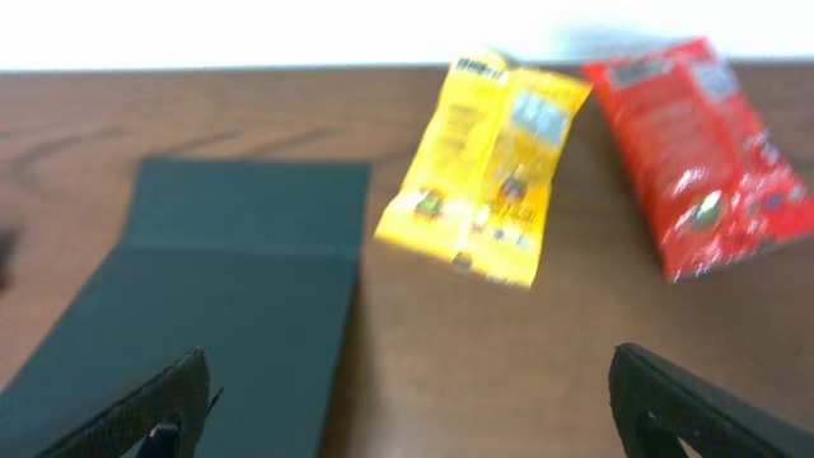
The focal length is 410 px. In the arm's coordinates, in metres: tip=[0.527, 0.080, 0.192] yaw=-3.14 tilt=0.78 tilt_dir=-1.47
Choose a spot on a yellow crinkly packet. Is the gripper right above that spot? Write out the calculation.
Yellow crinkly packet: pixel (490, 166)
Where the gripper would land: (432, 376)
Offset right in the image ≈ 0.044 m
Offset up in the image ≈ 0.138 m
Image right, in the arm's axes = (cos(yaw), sin(yaw)) = (cos(-3.14), sin(-3.14)) = (-1.000, -0.002)
Image up, in the arm's axes = (-sin(yaw), cos(yaw)) = (0.002, -1.000)
Move = offset right × image right + offset up × image up = 0.044 × (-1.000, -0.002) + 0.138 × (0.002, -1.000) = (-0.044, -0.138) m
New position = tip + move = (0.527, 0.080) + (-0.044, -0.138) = (0.483, -0.058) m
Length of the move = √((-0.044)² + (-0.138)²) = 0.145 m
Lined up (within 0.02 m)? 0.145 ≥ 0.02, so no
